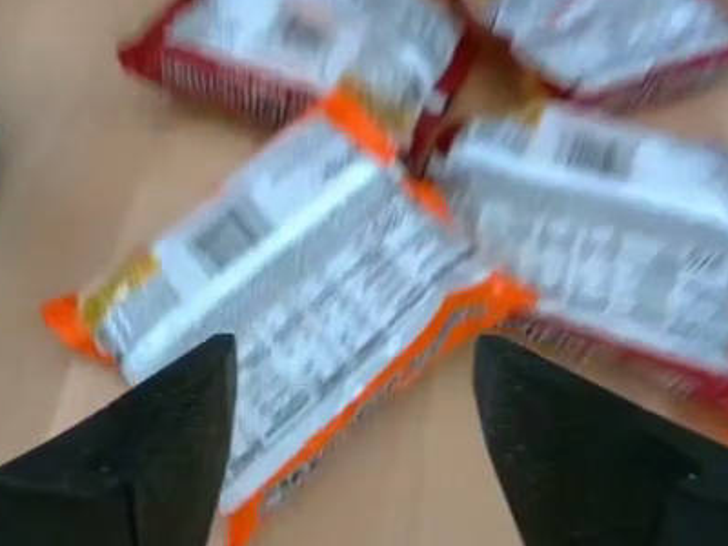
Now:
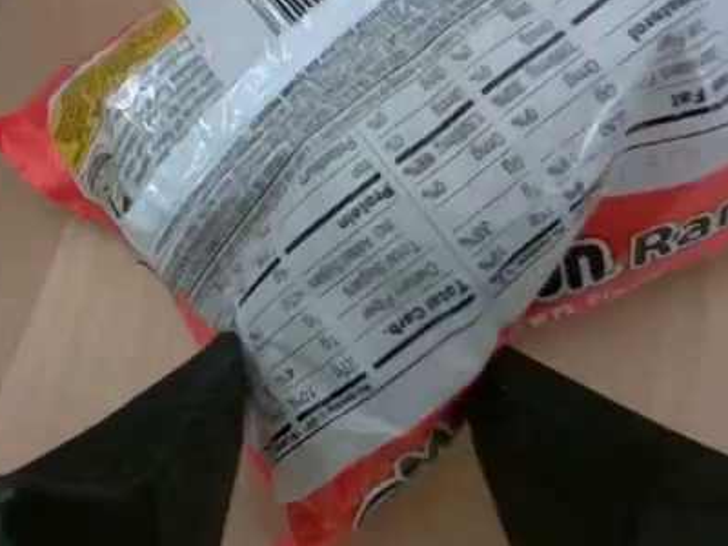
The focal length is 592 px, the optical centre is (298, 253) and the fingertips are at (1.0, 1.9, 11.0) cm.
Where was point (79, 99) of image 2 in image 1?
[97, 298]
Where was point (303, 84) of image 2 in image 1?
[223, 302]
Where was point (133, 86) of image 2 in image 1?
[130, 296]
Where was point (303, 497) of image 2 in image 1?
[234, 510]
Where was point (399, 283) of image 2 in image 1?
[274, 394]
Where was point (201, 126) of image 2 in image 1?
[169, 321]
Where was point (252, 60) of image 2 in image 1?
[197, 288]
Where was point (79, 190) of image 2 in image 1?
[95, 347]
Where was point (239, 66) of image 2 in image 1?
[190, 290]
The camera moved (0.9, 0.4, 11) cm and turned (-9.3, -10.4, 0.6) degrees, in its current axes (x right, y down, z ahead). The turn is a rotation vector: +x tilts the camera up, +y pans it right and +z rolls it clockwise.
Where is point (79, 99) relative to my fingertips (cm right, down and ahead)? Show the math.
Same point in image 1: (97, 298)
Lens distortion: small
Corrected for the turn = (97, 298) rotated by (9.3, 10.4, -0.6) degrees = (211, 203)
Parallax in x = 211 − 79 = 132 px
Pixels from centre = 211 − 298 = -87 px
Depth = (focal length × move right − pixels from centre × move ahead) ÷ parallax = (592 × 0.9 − (-87) × 11) ÷ 132 = (532.8 − (-957)) ÷ 132 = 1489.8 ÷ 132 = 11.3 cm
Right of the camera = (x − centre x) × depth ÷ focal length = (79 − 298) × 11.3 ÷ 592 = -4.2 cm
Down from the camera = (y − centre y) × depth ÷ focal length = (99 − 253) × 11.3 ÷ 592 = -2.9 cm
Offset = (right, down, depth) − fingertips = (-4.2, -2.9, 11.3) − (1.0, 1.9, 11.0) = (-5.2, -4.8, 0.3) cm
Between the fingers? no
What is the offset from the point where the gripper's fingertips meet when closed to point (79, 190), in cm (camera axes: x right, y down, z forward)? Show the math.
Same point in image 1: (95, 347)
Lens distortion: small
Corrected for the turn = (95, 347) rotated by (9.3, 10.4, -0.6) degrees = (212, 249)
Parallax in x = 212 − 79 = 133 px
Pixels from centre = 212 − 298 = -86 px
Depth = (focal length × move right − pixels from centre × move ahead) ÷ parallax = (592 × 0.9 − (-86) × 11) ÷ 133 = (532.8 − (-946)) ÷ 133 = 1478.8 ÷ 133 = 11.1 cm
Right of the camera = (x − centre x) × depth ÷ focal length = (79 − 298) × 11.1 ÷ 592 = -4.1 cm
Down from the camera = (y − centre y) × depth ÷ focal length = (190 − 253) × 11.1 ÷ 592 = -1.2 cm
Offset = (right, down, depth) − fingertips = (-4.1, -1.2, 11.1) − (1.0, 1.9, 11.0) = (-5.1, -3.1, 0.1) cm
Between the fingers? no
